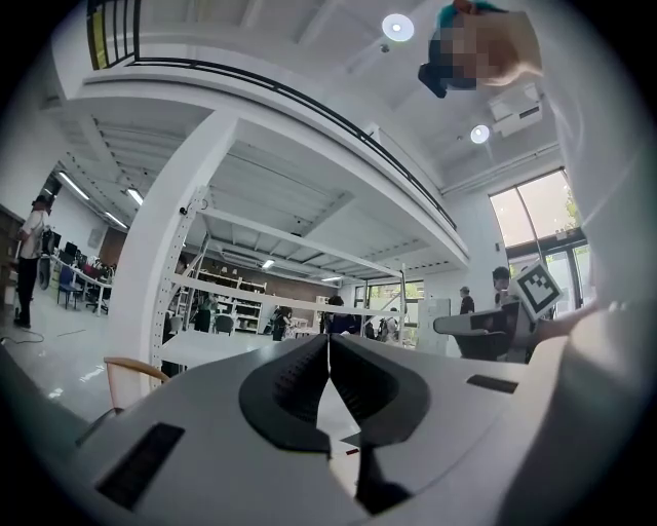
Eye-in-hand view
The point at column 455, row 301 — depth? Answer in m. Roughly 3.32 meters.
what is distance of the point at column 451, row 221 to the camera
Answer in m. About 3.62 meters.
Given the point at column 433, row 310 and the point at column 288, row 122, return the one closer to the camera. The point at column 288, row 122, by the look of it.
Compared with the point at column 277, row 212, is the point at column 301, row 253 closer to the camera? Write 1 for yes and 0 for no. 1
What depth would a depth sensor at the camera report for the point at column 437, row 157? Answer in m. 3.43 meters from the camera.
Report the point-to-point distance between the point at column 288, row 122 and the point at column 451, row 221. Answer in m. The distance is about 4.57 meters.
